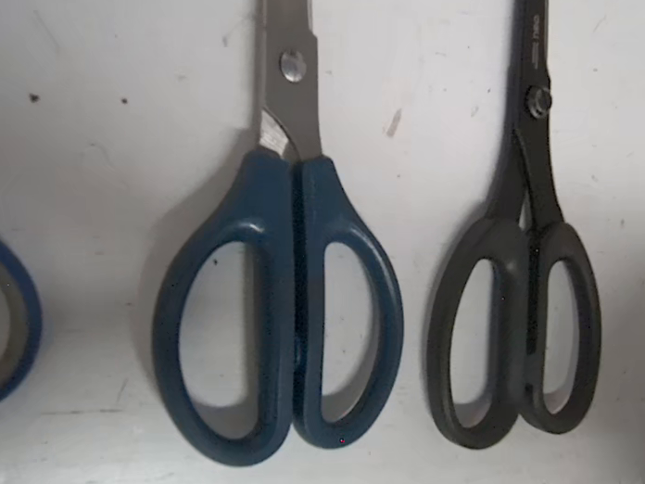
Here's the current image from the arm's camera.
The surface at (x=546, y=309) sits 20 cm from the camera.
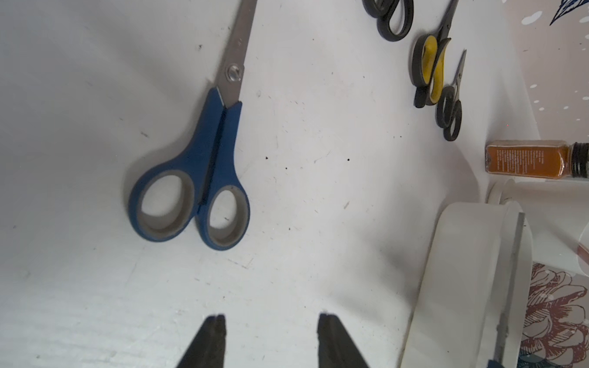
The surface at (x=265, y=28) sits 18 cm from the camera.
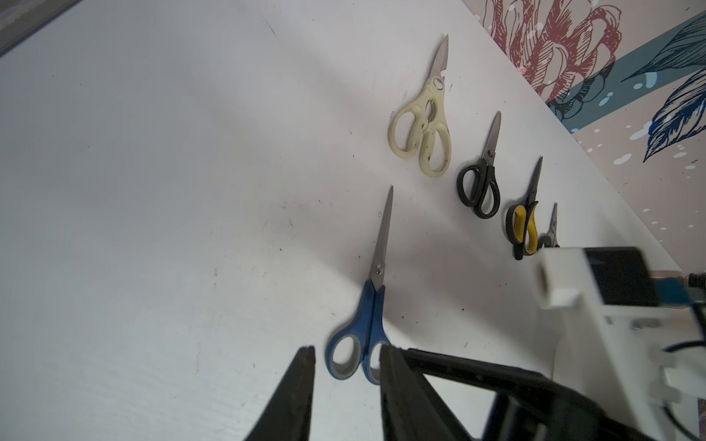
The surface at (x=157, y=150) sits 18 cm from the camera.
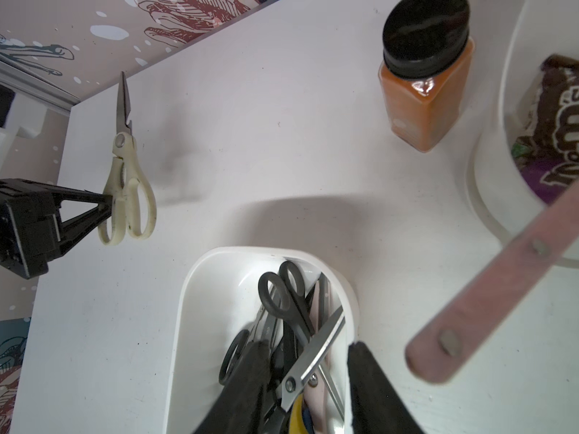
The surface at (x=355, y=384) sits 8 cm from the camera.
